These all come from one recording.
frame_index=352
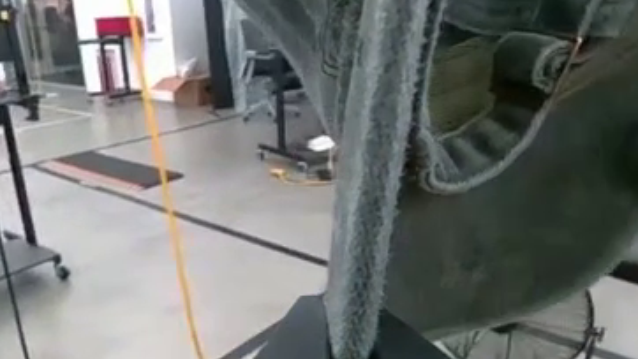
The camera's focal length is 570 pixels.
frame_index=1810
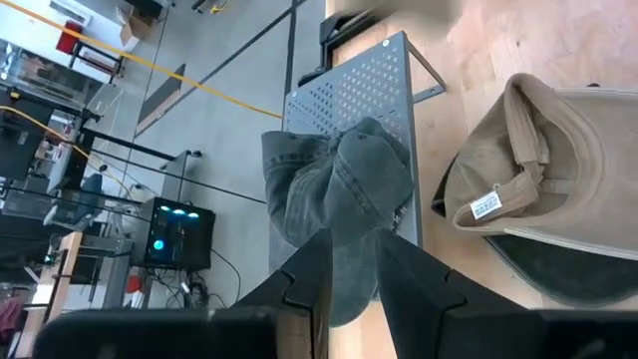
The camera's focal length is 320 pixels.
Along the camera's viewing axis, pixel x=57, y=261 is 2025 mm out.
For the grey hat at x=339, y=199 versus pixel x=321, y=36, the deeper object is pixel x=321, y=36.
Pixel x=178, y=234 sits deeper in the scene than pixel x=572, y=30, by 1852 mm.
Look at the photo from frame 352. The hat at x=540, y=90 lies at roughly 145 mm from the camera.
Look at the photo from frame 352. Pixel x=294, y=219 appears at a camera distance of 3420 mm.
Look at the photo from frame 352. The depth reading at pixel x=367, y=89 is 77 mm.
